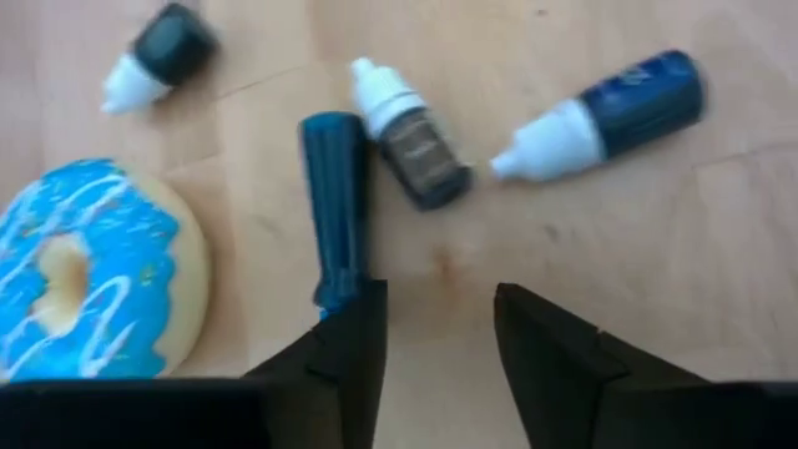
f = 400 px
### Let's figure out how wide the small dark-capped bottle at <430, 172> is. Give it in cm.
That'd be about 1.7 cm.

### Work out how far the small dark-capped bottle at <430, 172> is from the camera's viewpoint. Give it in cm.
11.5 cm, roughly.

